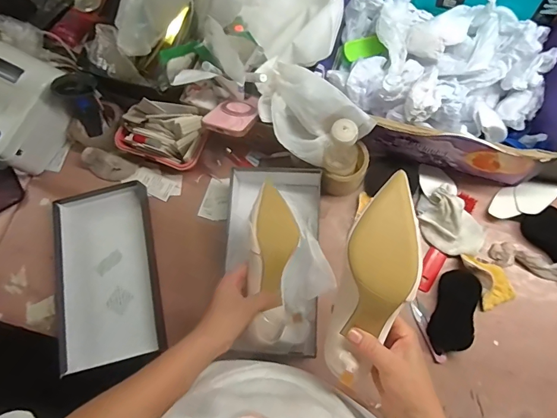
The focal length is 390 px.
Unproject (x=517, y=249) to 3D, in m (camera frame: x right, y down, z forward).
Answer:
(0.411, 0.068, 0.654)

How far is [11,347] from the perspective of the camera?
3.954 ft

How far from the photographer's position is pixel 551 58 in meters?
0.608

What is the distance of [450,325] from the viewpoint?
62.8 cm

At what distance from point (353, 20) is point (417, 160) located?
0.277 meters

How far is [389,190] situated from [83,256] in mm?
576

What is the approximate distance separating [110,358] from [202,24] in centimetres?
58.9

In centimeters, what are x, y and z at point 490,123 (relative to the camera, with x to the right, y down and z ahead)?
(34.3, -13.9, 60.9)

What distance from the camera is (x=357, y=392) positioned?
0.625 meters

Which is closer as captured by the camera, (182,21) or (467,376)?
(467,376)

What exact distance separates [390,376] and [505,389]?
1.134 feet

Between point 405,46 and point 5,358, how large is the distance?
136.4cm

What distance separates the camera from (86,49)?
2.363 ft

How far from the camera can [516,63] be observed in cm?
65.0

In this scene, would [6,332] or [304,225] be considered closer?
[304,225]

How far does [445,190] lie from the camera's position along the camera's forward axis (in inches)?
25.71

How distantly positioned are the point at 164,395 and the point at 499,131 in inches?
24.07

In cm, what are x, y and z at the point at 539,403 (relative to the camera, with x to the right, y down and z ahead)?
(40.9, 30.4, 60.6)

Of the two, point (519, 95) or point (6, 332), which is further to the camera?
point (6, 332)

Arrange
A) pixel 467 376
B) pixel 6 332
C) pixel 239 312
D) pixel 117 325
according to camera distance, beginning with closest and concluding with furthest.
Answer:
pixel 239 312
pixel 467 376
pixel 117 325
pixel 6 332

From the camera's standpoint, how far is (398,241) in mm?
379

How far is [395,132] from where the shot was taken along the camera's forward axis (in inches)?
24.43

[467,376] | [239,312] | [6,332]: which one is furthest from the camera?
[6,332]
